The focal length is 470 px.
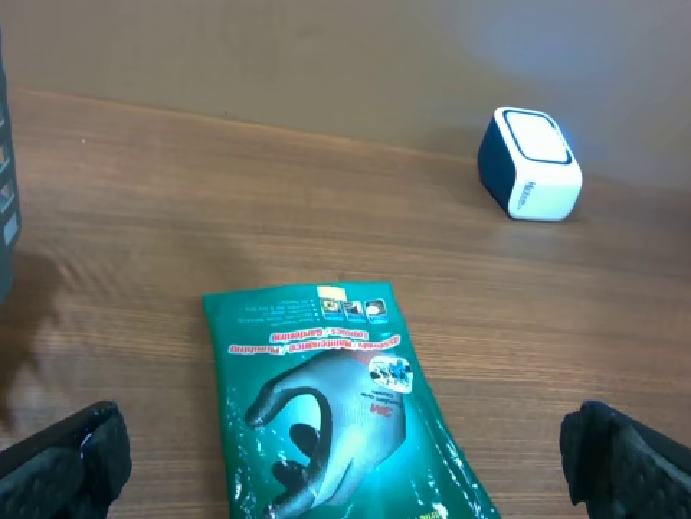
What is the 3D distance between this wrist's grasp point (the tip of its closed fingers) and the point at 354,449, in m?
0.166

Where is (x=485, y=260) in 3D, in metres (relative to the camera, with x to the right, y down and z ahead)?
(0.136, 0.001, 0.451)

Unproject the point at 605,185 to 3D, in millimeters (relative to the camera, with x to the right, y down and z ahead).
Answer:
(378, -108, 670)

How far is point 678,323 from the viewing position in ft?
1.418

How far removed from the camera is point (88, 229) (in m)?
0.372

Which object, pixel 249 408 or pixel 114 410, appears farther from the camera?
pixel 249 408

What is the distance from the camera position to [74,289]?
32.2 cm

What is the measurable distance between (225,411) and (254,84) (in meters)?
0.432

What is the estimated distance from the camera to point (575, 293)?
43.6 centimetres

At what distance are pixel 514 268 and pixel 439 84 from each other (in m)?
0.270

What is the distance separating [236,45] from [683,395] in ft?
1.821

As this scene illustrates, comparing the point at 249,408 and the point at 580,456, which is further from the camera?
the point at 249,408

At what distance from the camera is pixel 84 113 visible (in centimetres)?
52.6

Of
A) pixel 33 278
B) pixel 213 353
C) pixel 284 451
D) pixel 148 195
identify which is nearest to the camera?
pixel 284 451

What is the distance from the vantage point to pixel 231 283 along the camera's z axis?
0.356m

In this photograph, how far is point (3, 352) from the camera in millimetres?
272

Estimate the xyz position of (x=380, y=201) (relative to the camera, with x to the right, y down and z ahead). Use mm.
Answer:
(38, -62, 500)

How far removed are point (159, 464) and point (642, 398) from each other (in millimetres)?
335

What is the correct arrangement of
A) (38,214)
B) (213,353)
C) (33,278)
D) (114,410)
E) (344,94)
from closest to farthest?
1. (114,410)
2. (213,353)
3. (33,278)
4. (38,214)
5. (344,94)

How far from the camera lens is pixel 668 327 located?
16.64 inches

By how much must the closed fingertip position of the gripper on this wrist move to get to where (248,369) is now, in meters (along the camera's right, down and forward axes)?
(-0.057, 0.031, 0.179)

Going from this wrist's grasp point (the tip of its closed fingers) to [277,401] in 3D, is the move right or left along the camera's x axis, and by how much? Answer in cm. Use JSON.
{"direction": "left", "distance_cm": 3.9}

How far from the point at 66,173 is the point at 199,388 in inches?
10.67

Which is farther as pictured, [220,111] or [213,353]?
[220,111]

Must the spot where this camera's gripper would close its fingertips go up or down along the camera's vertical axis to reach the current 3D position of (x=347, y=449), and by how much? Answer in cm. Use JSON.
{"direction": "down", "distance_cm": 6.6}

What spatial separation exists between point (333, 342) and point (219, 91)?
39.6cm

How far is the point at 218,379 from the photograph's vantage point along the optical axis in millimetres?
270
